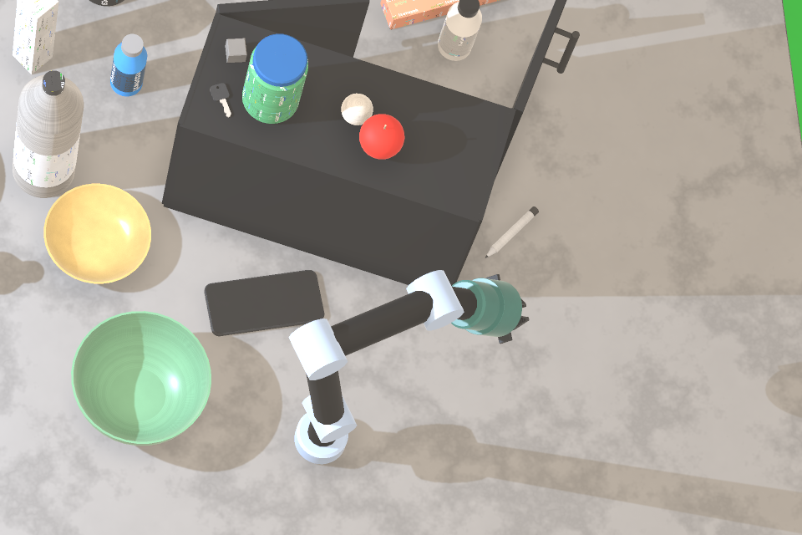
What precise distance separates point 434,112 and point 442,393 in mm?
421

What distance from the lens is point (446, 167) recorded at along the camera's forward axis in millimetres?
4984

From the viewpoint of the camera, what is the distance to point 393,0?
5.35 m

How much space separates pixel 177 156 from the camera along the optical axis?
16.565 feet

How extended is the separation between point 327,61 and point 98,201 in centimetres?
41.4

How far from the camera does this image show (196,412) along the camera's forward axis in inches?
199.30

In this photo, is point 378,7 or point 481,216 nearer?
point 481,216

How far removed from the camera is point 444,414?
5170 millimetres

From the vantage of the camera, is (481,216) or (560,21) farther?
(560,21)

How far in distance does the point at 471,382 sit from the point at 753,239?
1.556 feet

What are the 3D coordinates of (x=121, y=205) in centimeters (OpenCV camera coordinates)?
(-39.2, -8.7, 519.4)

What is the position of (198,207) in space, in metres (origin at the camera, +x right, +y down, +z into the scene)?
(-0.284, -0.084, 5.191)

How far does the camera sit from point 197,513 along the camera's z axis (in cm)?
507.1

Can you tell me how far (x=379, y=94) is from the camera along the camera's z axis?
501.0cm

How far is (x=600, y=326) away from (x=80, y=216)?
0.75 metres

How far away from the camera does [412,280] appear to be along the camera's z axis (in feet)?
17.10
